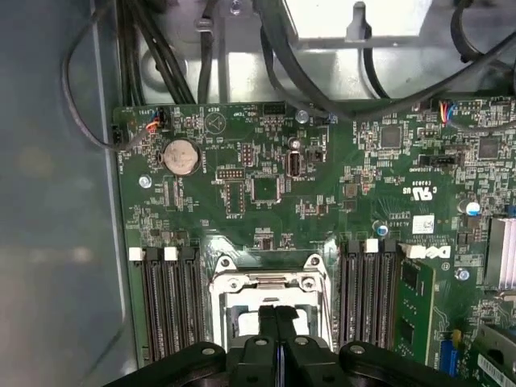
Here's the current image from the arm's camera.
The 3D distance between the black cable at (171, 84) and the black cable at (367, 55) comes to twelve centimetres.
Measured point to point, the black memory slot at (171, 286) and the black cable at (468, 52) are twenty-two centimetres apart.
